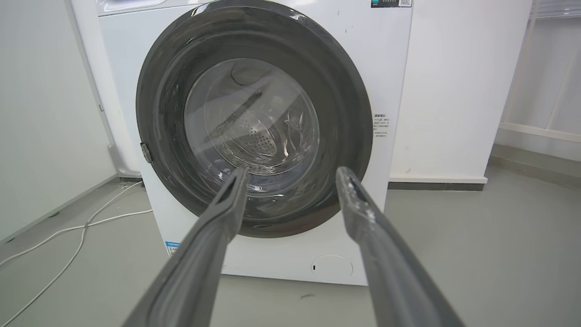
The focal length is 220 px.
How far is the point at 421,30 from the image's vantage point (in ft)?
2.714

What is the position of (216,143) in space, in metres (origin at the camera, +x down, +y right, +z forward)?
(-0.042, -0.174, 0.544)

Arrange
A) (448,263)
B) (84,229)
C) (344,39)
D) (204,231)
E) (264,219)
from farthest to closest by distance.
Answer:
(84,229), (448,263), (264,219), (344,39), (204,231)

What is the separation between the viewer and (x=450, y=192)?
1111 millimetres

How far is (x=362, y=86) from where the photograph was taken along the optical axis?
37.2 centimetres

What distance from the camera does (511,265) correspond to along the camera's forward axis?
2.310ft

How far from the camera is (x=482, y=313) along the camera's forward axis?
1.891 ft

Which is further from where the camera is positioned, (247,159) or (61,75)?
(61,75)

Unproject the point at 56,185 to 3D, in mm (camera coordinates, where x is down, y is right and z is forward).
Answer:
(119, -1102, 1025)

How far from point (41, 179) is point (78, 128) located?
28.9 centimetres

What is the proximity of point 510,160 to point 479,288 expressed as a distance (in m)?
0.959

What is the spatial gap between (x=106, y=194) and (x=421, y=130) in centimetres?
171.4

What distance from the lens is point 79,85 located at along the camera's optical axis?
1085mm

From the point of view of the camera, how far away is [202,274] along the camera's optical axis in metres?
0.066

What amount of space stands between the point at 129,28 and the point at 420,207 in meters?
1.193

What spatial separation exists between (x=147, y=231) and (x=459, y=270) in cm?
120.4

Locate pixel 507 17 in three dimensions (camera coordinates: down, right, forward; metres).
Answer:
(-0.525, 0.804, 0.764)

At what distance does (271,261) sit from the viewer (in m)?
0.653

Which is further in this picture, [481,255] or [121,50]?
[481,255]

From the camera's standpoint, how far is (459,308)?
0.578 meters

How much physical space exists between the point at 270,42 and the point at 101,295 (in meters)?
0.895

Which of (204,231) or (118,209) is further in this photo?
(118,209)

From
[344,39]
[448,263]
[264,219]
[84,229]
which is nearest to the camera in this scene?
[344,39]
